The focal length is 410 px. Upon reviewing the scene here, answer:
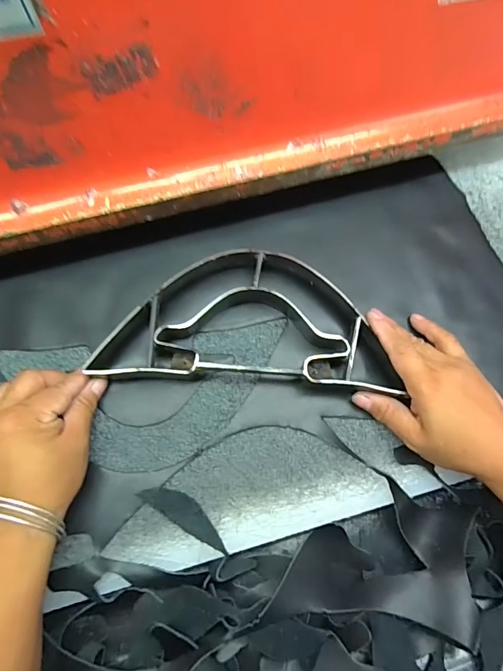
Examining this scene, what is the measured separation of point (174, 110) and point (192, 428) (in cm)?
24.7

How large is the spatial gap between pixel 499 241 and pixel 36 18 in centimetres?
42.4

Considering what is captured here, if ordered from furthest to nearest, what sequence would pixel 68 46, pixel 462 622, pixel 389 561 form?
pixel 389 561
pixel 462 622
pixel 68 46

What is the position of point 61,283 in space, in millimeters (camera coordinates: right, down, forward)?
(-179, -49, 386)

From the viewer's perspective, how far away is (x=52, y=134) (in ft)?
0.917

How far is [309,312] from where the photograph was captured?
1.258ft

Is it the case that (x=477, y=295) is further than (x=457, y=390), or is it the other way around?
(x=477, y=295)

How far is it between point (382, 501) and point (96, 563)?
0.230m

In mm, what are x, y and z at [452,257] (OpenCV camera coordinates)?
(197, -77, 401)

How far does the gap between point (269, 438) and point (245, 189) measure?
0.715ft

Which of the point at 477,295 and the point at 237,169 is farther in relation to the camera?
the point at 477,295

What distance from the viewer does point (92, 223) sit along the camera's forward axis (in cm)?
34.2

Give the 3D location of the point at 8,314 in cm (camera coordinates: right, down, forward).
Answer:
(-21.9, -1.9, 37.0)

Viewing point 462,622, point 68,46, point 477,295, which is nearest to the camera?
point 68,46

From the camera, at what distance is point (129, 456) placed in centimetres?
34.1

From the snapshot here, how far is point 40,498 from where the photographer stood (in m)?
0.282

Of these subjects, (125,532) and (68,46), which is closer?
(68,46)

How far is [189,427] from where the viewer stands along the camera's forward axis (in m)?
0.351

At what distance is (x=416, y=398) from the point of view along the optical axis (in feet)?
1.052

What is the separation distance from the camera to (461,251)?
0.404 m

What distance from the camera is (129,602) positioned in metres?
0.339

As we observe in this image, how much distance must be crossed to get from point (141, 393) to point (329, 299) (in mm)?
191

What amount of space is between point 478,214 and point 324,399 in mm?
259
